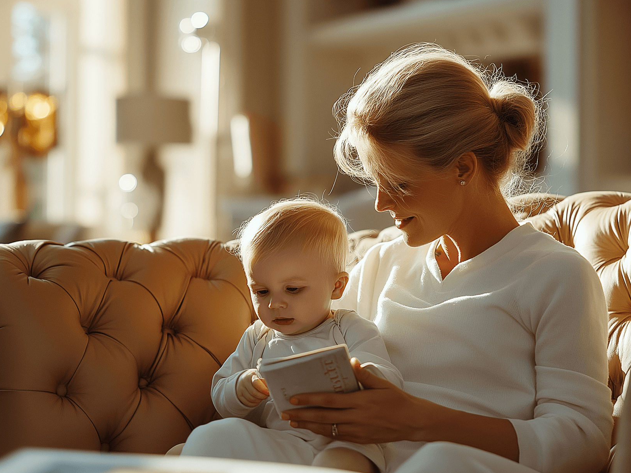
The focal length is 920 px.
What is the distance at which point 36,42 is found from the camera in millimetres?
7325

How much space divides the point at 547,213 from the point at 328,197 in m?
4.25

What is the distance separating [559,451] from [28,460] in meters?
0.73

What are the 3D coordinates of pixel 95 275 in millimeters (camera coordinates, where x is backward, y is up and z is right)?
(-1794, -76, -431)

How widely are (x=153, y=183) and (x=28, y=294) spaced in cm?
468

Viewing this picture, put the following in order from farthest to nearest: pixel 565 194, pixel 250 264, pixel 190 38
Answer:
pixel 190 38 → pixel 565 194 → pixel 250 264

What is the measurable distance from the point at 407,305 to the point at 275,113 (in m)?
5.69

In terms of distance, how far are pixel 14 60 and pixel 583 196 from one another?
6.20 metres

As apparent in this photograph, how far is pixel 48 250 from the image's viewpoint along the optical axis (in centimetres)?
179

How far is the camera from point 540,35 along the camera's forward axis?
19.8 feet

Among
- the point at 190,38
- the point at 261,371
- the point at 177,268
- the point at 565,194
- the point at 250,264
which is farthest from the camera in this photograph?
the point at 190,38

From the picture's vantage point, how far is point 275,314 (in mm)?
1576

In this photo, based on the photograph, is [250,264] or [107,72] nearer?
[250,264]

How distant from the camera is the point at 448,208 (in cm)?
154

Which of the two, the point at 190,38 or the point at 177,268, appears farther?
the point at 190,38

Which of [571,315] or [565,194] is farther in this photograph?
[565,194]

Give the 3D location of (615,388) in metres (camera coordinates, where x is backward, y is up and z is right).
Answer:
(-1.62, -0.26, 0.52)

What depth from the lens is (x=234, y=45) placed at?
271 inches

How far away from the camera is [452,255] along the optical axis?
1.64 metres

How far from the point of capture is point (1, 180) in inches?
281

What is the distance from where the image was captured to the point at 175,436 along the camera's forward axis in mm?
1736

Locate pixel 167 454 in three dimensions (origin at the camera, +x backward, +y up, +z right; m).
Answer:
(-1.66, -0.39, -0.27)

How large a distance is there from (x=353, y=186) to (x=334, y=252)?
5287 mm
